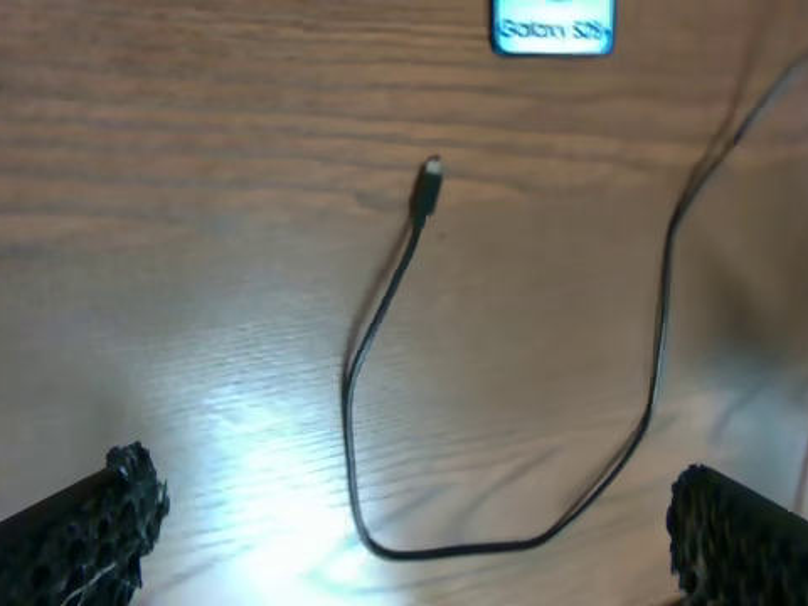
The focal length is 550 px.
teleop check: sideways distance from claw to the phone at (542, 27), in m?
0.068 m right
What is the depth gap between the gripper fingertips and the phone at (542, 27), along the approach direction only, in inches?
9.9 in
